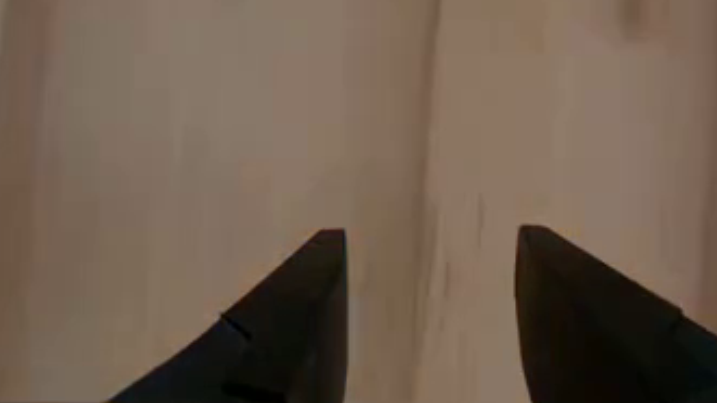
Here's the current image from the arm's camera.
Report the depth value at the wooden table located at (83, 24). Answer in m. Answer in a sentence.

The wooden table located at (83, 24) has a depth from the camera of 0.210 metres.

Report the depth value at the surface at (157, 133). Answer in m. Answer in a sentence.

The surface at (157, 133) has a depth from the camera of 0.217 metres.

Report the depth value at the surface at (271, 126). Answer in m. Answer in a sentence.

The surface at (271, 126) has a depth from the camera of 0.225 metres.

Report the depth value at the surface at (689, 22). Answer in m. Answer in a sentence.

The surface at (689, 22) has a depth from the camera of 0.261 metres.

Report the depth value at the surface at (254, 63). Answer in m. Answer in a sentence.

The surface at (254, 63) has a depth from the camera of 0.223 metres.

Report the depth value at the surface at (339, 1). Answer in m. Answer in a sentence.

The surface at (339, 1) has a depth from the camera of 0.228 metres.

